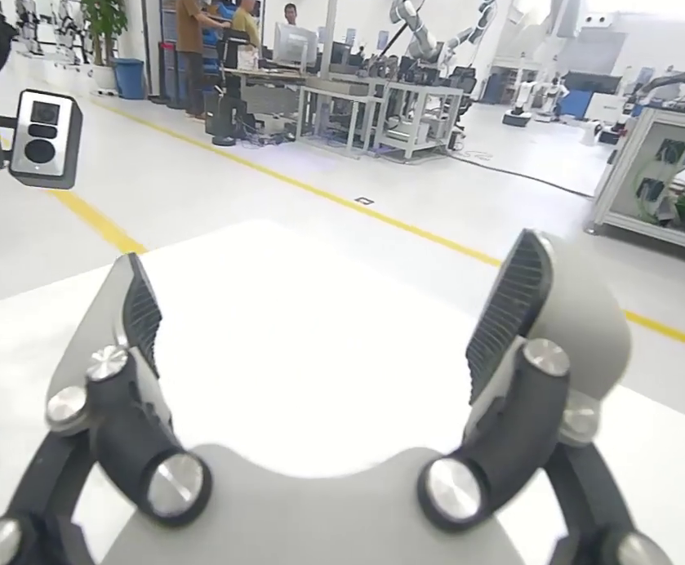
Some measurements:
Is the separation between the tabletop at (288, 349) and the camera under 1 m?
Yes.
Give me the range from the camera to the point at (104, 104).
I'd estimate 4.17 m.
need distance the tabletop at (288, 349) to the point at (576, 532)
My estimate is 0.37 m.
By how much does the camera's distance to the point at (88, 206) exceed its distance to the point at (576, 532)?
The gap is 1.97 m.
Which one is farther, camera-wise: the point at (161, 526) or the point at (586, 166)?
The point at (586, 166) is further.
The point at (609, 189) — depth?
Maybe 2.74 m.
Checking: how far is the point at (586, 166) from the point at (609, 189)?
About 2.19 m, straight-line.
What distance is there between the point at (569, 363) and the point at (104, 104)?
Best guess: 5.63 m.
